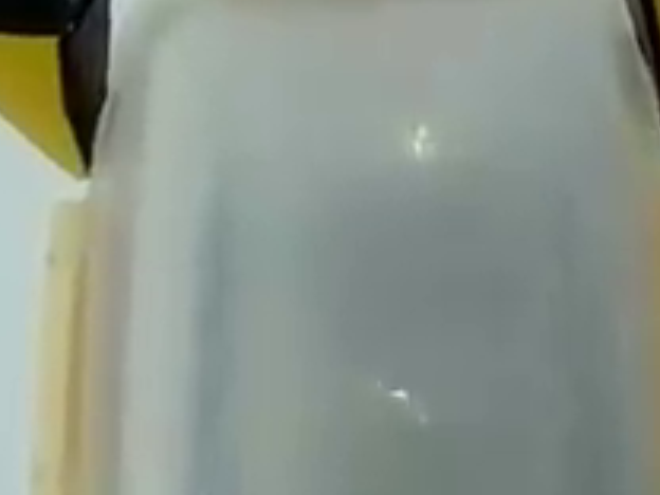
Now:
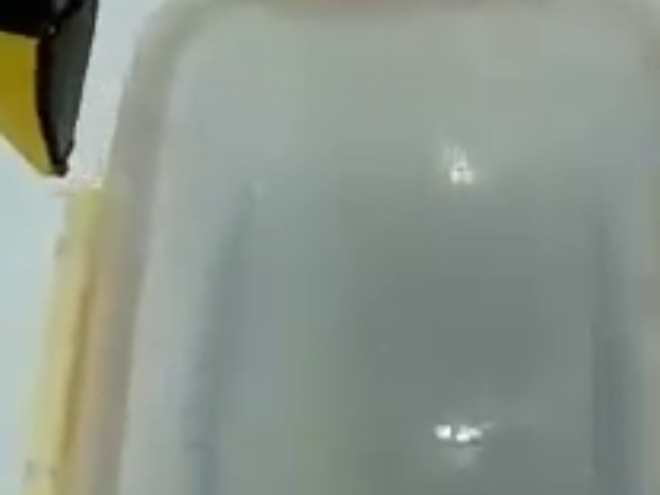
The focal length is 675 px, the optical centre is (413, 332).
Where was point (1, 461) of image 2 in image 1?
out of view
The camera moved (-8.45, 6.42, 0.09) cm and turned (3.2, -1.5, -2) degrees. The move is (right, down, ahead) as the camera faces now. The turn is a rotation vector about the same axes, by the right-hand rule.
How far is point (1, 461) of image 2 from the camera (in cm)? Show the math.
Same point in image 1: out of view, so can't triangulate
Estimated depth: about 18.0 cm
